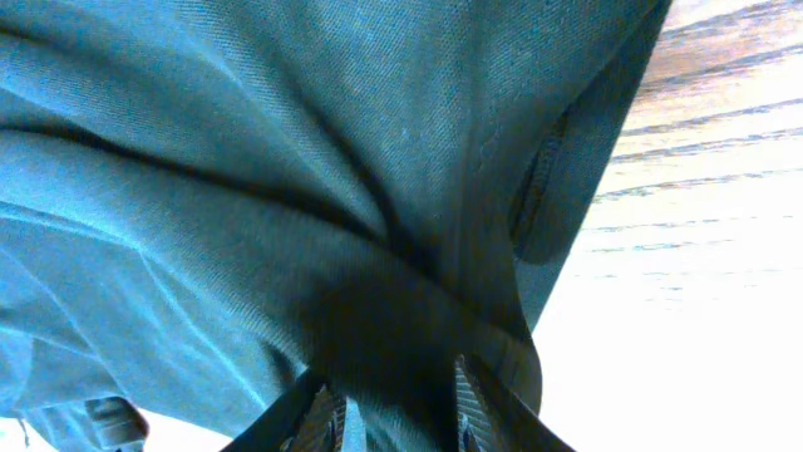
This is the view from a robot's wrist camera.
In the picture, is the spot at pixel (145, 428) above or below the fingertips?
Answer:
below
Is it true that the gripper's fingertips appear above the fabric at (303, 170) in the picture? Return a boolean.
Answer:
false
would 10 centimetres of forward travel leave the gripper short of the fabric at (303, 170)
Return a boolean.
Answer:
false
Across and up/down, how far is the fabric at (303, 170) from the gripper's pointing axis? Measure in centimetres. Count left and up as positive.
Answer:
(+3.1, +3.2)
